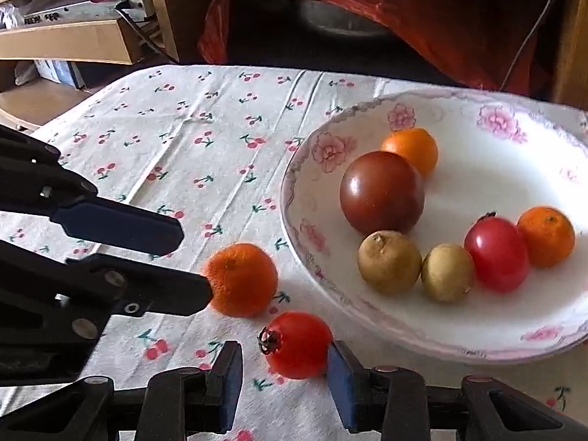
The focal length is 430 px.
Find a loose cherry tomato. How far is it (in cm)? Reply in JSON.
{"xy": [297, 344], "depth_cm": 16.0}
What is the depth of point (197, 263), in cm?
22.5
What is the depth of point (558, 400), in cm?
14.7
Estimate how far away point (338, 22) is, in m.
0.405
